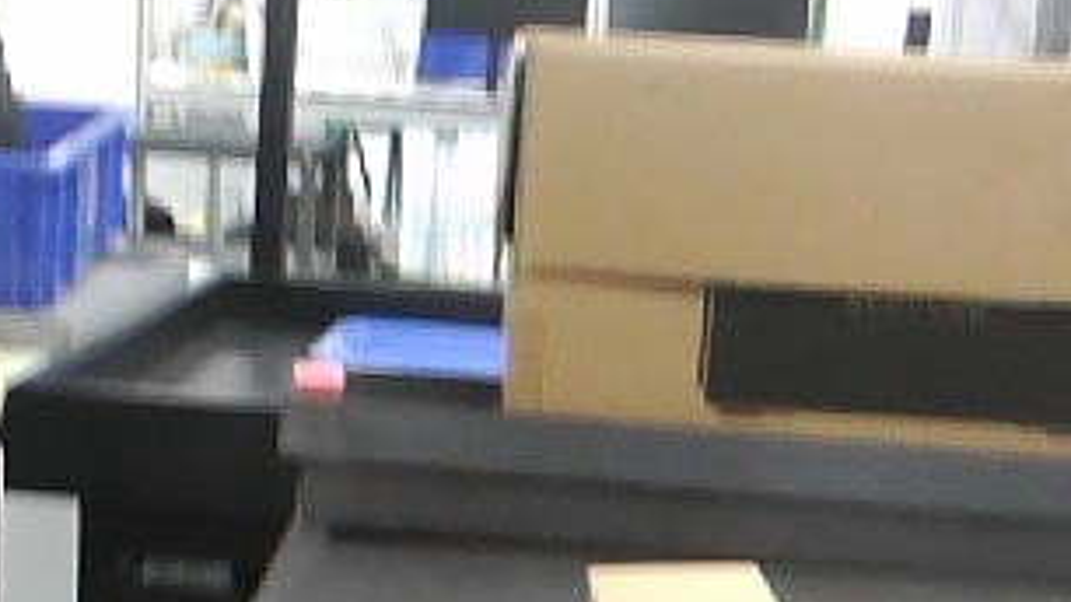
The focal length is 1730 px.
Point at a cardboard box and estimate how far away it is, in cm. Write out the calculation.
Location: (1055, 260)
Endpoints: (908, 443), (938, 59)
Span in pixels = sqrt((938 - 908)**2 + (443 - 59)**2) = 385 px
Physical span ~ 22.7 cm
Distance from the camera = focal length * physical span / span in pixels = 1730 * 22.7 / 385 = 102.0 cm
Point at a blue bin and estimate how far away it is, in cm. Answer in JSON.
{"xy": [5, 232], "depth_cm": 173.1}
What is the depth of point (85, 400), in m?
1.49
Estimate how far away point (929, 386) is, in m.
1.03
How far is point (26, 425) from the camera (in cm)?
150.3
